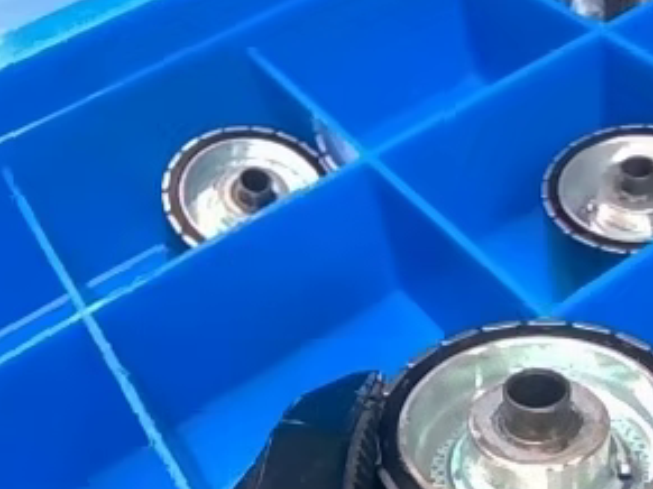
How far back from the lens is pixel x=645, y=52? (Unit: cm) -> 17.1
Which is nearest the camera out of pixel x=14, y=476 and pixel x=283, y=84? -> pixel x=14, y=476
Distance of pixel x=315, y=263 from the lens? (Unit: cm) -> 16.8
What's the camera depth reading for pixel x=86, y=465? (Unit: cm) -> 16.5
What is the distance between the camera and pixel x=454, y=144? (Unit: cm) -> 17.1
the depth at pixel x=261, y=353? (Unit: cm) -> 17.2
